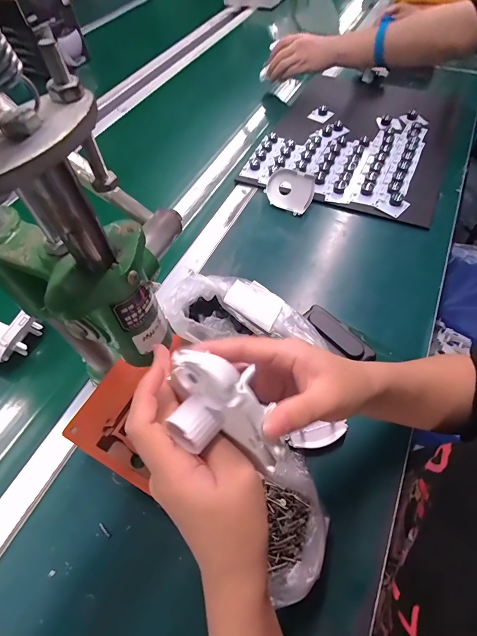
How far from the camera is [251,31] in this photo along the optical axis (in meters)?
1.153

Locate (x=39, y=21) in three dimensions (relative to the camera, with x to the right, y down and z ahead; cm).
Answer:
(-50.8, -75.8, 85.9)

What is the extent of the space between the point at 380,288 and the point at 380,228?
115 millimetres

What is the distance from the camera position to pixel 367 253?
541 mm

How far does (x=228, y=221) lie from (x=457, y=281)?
0.525 meters

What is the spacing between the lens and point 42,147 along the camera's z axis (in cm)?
12.9

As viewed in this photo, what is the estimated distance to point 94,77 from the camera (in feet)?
3.509

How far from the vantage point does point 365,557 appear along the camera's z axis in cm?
32.3

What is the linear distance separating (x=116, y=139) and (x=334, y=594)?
1756 mm

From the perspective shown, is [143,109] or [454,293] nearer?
[454,293]

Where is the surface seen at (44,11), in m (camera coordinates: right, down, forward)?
(-0.494, -0.781, 0.855)

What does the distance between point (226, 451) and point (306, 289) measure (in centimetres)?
36.1

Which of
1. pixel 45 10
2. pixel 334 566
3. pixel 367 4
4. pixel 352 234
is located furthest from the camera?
pixel 367 4

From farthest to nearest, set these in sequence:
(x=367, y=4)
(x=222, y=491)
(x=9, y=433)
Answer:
(x=367, y=4) → (x=9, y=433) → (x=222, y=491)

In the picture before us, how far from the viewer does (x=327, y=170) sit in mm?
633

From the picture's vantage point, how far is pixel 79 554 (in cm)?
38.3

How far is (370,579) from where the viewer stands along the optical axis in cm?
31.2

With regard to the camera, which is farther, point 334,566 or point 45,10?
point 45,10

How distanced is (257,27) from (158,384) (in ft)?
4.656

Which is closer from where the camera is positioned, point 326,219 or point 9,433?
point 9,433

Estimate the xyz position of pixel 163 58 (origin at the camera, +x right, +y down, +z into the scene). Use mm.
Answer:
(-253, -873, 1132)

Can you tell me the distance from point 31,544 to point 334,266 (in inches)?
21.05

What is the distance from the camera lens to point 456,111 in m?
0.757
